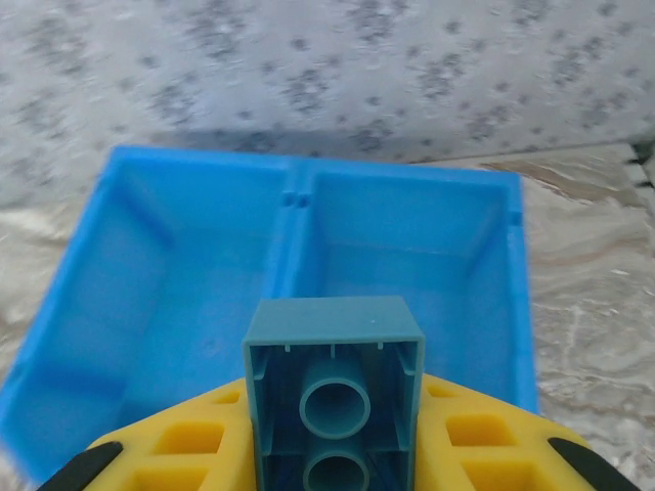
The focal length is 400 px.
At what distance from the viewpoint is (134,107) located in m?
0.34

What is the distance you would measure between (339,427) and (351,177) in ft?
0.74

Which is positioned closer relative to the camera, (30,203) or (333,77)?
(333,77)

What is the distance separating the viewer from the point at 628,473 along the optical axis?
0.947 feet

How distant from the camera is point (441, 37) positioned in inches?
12.05

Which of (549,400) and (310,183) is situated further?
(549,400)

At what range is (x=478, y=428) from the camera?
7.1 centimetres

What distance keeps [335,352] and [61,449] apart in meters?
0.29

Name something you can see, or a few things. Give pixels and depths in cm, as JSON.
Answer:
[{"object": "light blue lego", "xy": [334, 393], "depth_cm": 8.2}, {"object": "bright blue tray", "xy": [292, 246], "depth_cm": 26.2}]

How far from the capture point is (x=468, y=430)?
71 mm

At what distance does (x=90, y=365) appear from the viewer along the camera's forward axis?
0.957ft

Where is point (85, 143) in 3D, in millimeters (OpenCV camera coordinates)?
(-228, -96, 371)

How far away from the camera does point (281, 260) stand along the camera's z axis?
0.847 feet

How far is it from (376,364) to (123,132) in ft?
1.21

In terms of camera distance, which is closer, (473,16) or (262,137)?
(473,16)

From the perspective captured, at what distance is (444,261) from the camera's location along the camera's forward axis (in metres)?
0.36

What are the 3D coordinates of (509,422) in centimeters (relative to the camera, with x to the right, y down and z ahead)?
(3.1, 3.0, 6.7)

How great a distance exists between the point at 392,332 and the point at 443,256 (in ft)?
1.01
